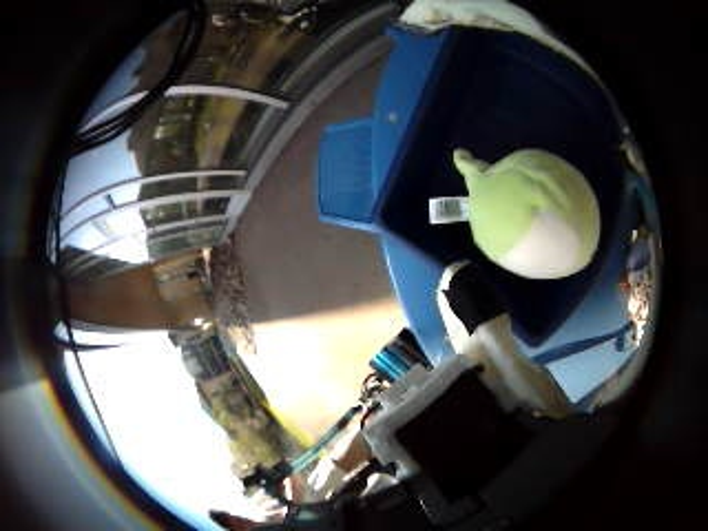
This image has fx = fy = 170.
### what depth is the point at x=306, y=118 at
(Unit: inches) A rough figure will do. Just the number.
49

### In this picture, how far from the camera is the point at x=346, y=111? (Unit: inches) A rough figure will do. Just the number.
40

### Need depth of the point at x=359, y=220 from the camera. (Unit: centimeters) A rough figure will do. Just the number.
68

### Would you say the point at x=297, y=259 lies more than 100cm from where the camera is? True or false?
True.

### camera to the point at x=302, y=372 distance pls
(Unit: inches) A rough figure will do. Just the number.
105

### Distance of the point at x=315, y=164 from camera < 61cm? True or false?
False.

